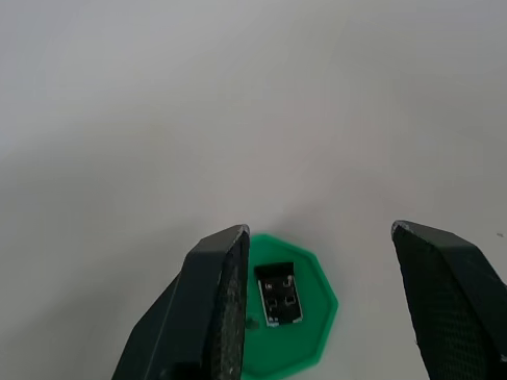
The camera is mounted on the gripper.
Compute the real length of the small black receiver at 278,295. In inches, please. 0.8 in.
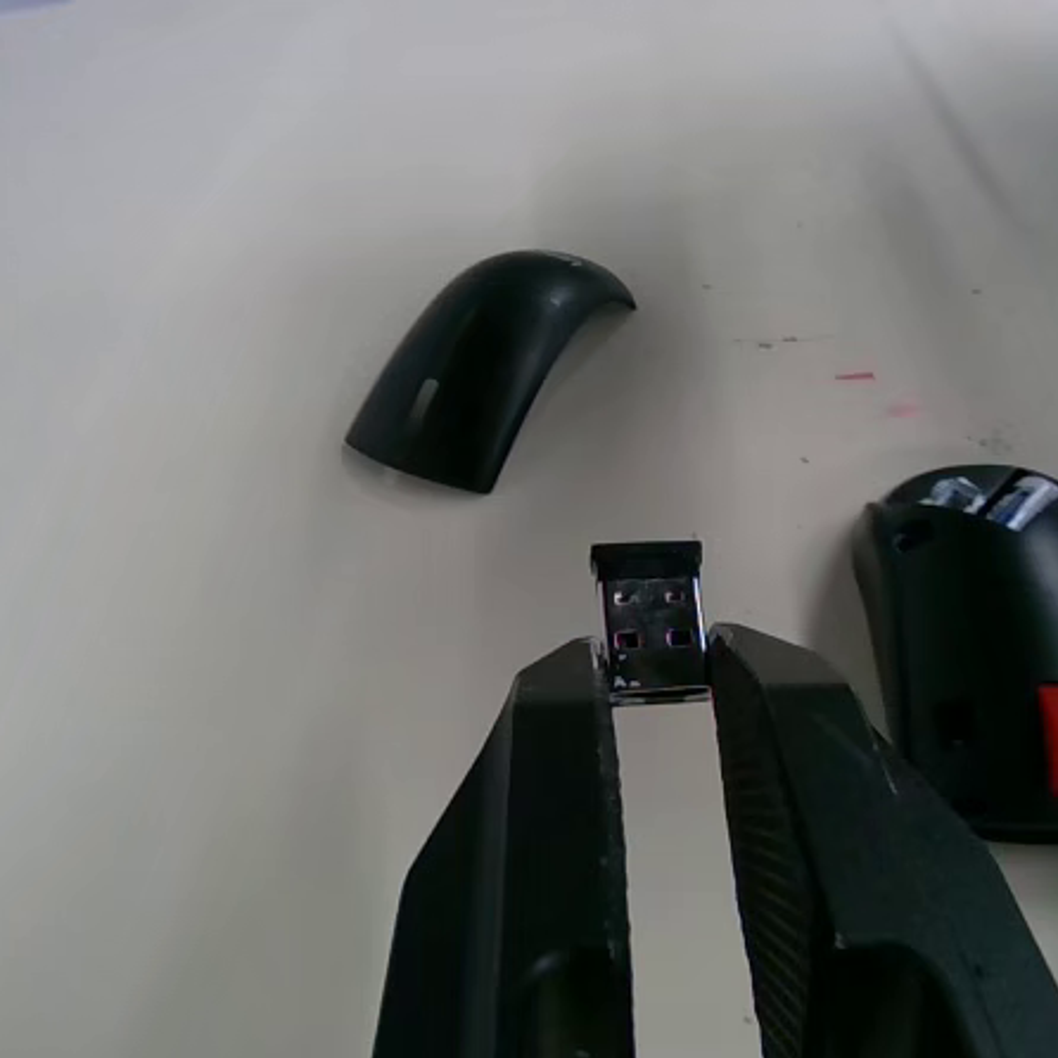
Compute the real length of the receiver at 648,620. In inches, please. 0.7 in.
